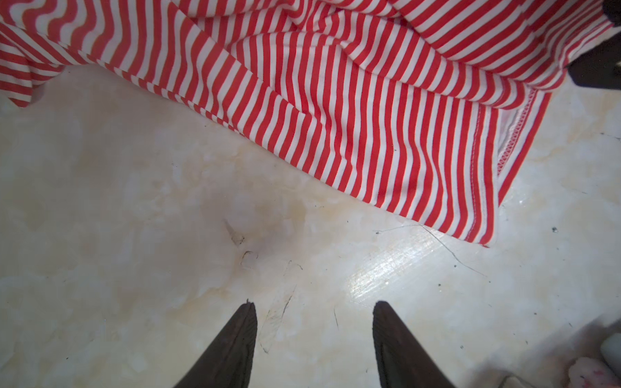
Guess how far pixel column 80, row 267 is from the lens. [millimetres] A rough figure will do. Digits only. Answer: 181
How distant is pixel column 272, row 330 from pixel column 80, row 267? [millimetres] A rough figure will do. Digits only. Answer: 158
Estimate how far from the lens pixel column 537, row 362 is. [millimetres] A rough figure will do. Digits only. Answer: 175
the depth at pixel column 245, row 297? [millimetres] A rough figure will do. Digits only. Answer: 179
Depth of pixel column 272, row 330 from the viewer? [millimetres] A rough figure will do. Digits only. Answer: 180
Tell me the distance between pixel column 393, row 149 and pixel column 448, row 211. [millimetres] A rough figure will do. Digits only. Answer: 60
